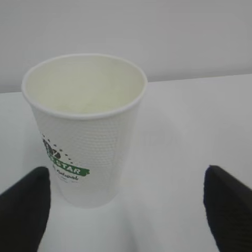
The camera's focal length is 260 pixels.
**Does the point at (189, 55) appear closer to the camera than the point at (125, 134) in this picture? Write 1 for yes and 0 for no.**
0

**Is the gap between the camera and the cup at (86, 136) smaller than 4 inches? Write 1 for yes and 0 for no.**
0

**Out of the point at (67, 81) and the point at (22, 170), which is closer in?**
The point at (67, 81) is nearer the lens.

**Nearer to camera: the logo at (60, 163), or the point at (7, 57)?**
the logo at (60, 163)

**Please tell me the depth of the point at (171, 49) as seen from the camera.**
16.2 inches, roughly.

**depth from camera for the point at (122, 214)**
It's roughly 9.2 inches from the lens.

